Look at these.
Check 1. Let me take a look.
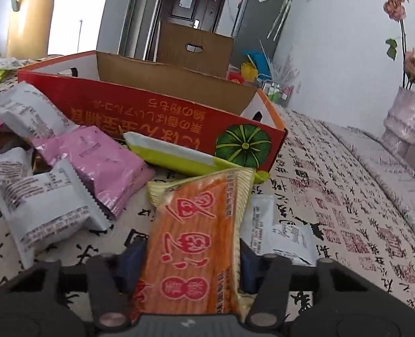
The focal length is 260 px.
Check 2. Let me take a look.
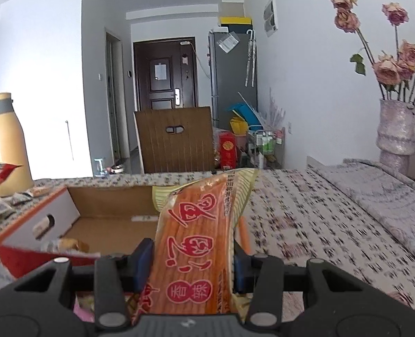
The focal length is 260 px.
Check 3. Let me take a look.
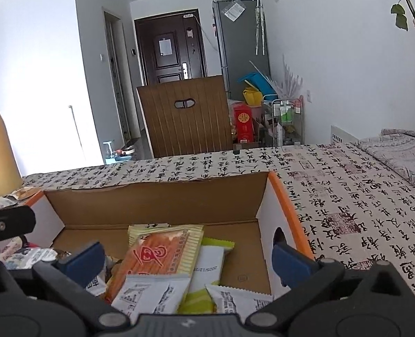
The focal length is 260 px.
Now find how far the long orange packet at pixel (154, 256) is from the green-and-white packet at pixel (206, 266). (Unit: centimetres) 5.3
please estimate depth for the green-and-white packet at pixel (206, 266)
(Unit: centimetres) 22.6
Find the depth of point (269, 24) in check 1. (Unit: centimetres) 264.5
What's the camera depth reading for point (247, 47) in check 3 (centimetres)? 265.7
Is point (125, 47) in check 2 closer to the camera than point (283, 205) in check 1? no
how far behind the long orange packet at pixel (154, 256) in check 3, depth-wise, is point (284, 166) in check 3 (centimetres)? 24.4
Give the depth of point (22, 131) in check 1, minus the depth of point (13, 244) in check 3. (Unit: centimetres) -7.1
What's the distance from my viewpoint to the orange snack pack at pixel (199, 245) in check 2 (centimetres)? 12.6
